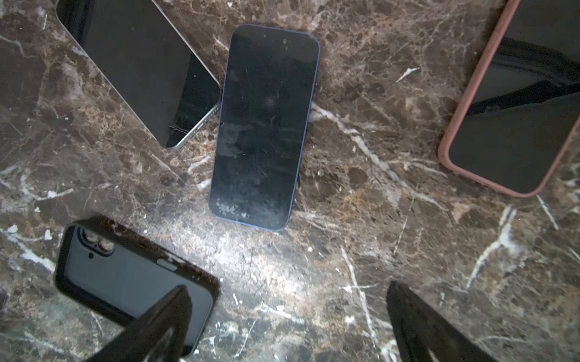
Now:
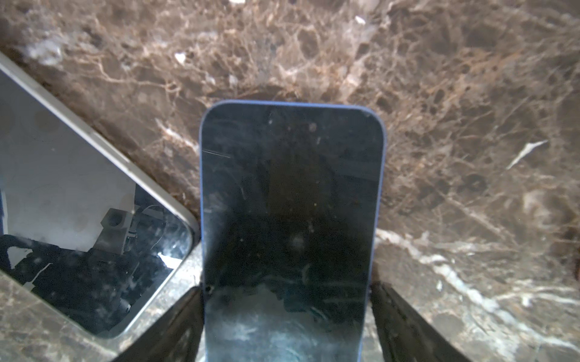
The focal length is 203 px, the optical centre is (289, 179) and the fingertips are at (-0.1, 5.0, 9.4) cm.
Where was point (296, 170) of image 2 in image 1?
[274, 63]
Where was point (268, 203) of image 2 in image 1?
[258, 79]
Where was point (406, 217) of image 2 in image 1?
[337, 104]
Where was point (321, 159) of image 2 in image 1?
[287, 58]
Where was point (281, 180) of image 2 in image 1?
[266, 67]
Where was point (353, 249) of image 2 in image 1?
[298, 110]
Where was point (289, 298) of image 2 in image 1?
[262, 135]
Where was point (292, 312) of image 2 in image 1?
[262, 144]
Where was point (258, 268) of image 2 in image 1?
[248, 114]
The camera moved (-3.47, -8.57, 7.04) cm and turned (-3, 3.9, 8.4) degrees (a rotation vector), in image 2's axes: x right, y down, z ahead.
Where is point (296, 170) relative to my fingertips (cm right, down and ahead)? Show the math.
In image 1: (274, 63)
Lens distortion: small, but non-square pixels can throw off triangulation
Estimated depth ~ 7.9 cm
Right of the camera = (x - centre x) * depth / focal length = (296 - 289) * 7.9 / 203 = 0.3 cm
Down from the camera = (y - centre y) * depth / focal length = (170 - 179) * 7.9 / 203 = -0.4 cm
From the fingertips = (right, down, depth) - fingertips = (0.3, -0.4, 7.9) - (-0.1, 5.0, 9.4) = (0.4, -5.4, -1.5) cm
Would the fingertips close on that exact spot? no
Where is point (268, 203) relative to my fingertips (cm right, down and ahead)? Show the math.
In image 1: (258, 79)
Lens distortion: small, but non-square pixels can throw off triangulation
Estimated depth ~ 8.1 cm
Right of the camera = (x - centre x) * depth / focal length = (268 - 289) * 8.1 / 203 = -0.8 cm
Down from the camera = (y - centre y) * depth / focal length = (203 - 179) * 8.1 / 203 = 1.0 cm
From the fingertips = (right, down, depth) - fingertips = (-0.8, 1.0, 8.1) - (-0.1, 5.0, 9.4) = (-0.7, -4.0, -1.3) cm
Would the fingertips close on that exact spot? no
